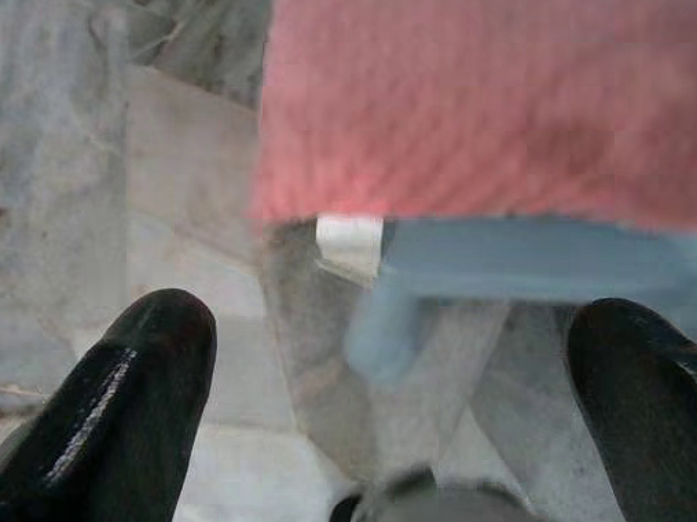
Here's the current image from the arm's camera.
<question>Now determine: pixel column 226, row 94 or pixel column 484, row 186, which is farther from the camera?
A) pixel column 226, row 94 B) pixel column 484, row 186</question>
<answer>A</answer>
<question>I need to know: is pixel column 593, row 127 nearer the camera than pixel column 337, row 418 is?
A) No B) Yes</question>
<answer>B</answer>
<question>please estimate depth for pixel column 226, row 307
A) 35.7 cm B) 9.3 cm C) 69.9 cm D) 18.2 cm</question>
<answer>C</answer>
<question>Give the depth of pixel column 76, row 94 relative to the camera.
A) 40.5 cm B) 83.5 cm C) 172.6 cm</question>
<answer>B</answer>
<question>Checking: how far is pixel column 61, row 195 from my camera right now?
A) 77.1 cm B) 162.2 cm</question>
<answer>A</answer>
